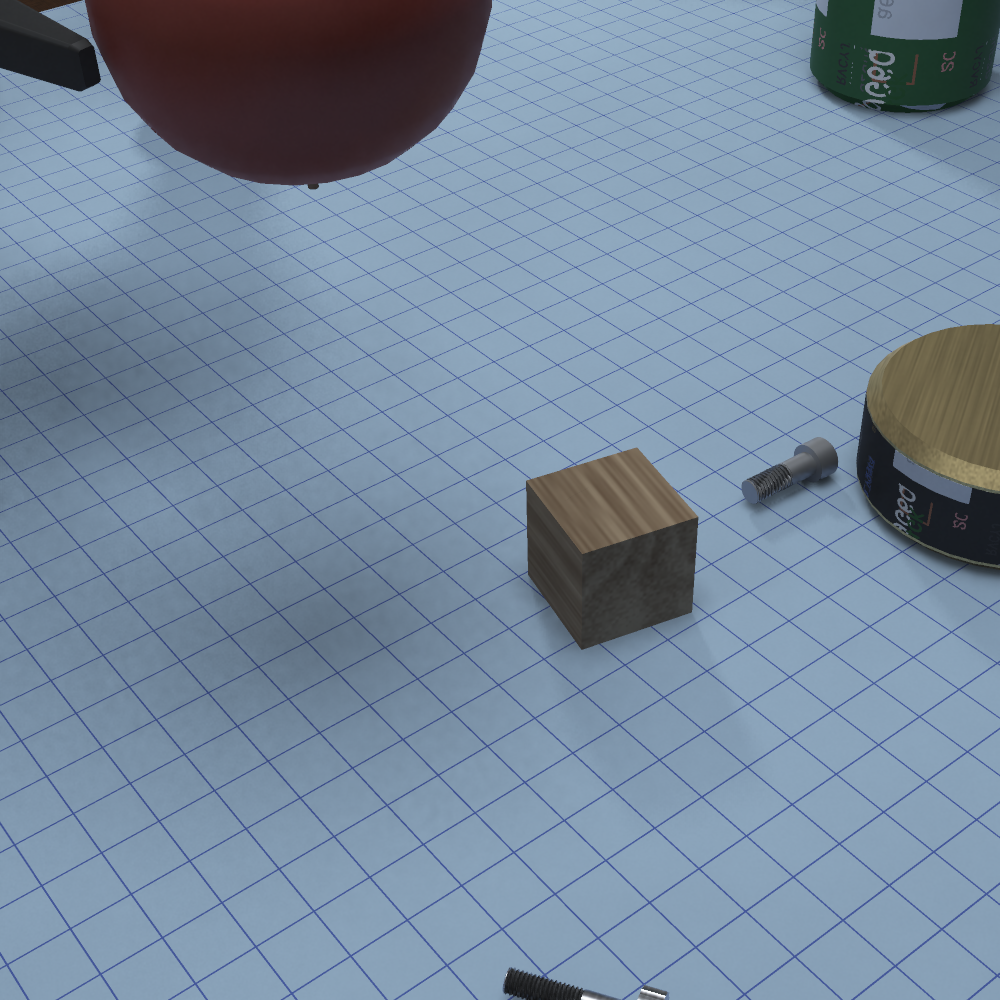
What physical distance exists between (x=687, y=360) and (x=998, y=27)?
25.9 cm

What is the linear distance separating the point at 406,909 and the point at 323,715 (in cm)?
6.7

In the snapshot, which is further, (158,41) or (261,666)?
(261,666)

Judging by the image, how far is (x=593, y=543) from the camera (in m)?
0.412

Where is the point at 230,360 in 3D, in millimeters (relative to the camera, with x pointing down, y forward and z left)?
(-49, 548, 94)

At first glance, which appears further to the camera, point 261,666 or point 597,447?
point 597,447

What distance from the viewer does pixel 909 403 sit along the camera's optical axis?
45.7cm

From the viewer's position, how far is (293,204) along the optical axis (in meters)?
0.637

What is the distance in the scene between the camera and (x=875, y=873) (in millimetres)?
369

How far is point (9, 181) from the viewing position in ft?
2.163

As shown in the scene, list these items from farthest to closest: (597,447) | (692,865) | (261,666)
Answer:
(597,447) → (261,666) → (692,865)

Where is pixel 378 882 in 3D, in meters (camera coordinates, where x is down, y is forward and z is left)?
(0.091, 0.371, 0.029)

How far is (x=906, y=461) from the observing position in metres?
0.445

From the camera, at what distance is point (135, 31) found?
0.970 feet

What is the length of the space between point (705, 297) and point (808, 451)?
0.111 m

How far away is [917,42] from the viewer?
66.1 centimetres

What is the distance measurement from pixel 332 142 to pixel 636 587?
0.167 metres
